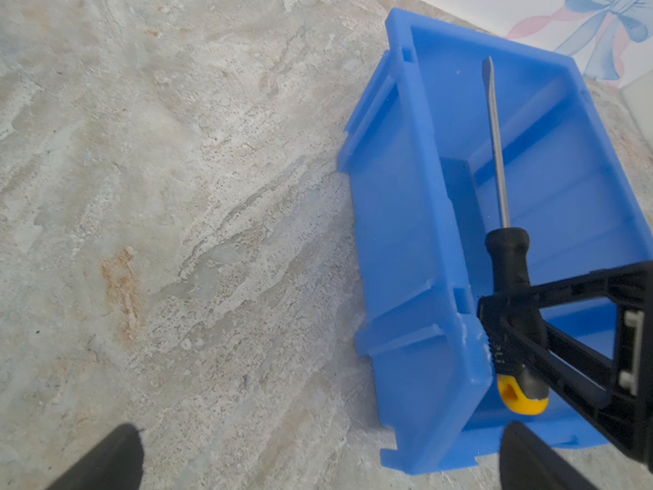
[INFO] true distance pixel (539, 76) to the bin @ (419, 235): 17.7 centimeters
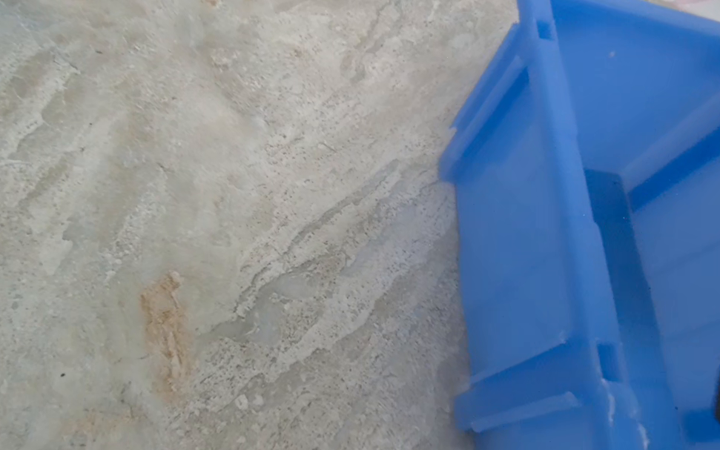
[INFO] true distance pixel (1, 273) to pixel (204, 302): 8.8 centimeters
